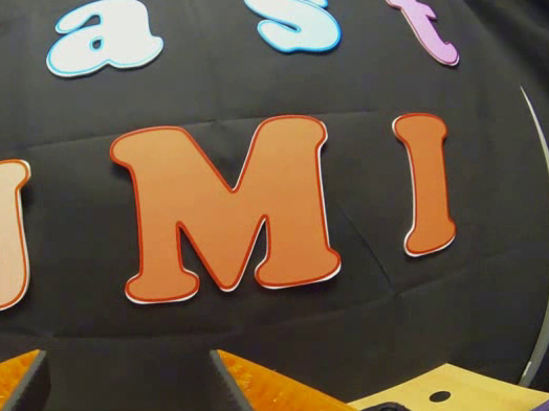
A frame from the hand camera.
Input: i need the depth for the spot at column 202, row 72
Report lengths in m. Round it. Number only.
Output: 0.60
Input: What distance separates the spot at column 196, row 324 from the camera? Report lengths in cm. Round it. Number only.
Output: 54
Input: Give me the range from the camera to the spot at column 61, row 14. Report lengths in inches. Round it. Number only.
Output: 22
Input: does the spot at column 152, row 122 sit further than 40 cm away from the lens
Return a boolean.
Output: True
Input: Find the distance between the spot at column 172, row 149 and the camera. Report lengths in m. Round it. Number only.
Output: 0.54
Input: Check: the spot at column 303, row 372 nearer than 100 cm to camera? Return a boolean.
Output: True
